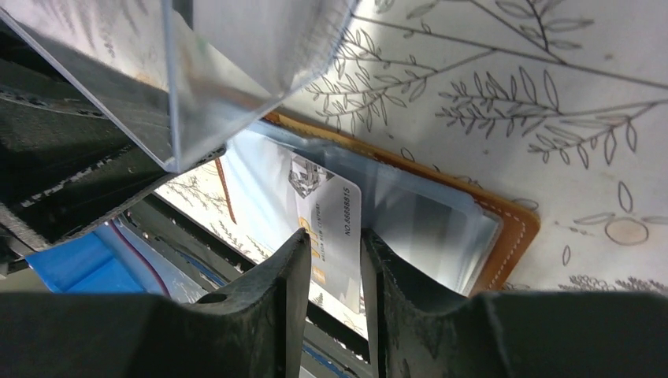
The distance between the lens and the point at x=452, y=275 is 13.2 centimetres.
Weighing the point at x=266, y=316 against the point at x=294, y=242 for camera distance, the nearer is the point at x=266, y=316.
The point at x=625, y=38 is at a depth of 6.9 centimetres.
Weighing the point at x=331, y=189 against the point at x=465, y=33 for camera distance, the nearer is the point at x=465, y=33.
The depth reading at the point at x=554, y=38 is 7.6 centimetres.
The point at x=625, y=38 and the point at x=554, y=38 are 1.3 centimetres apart.
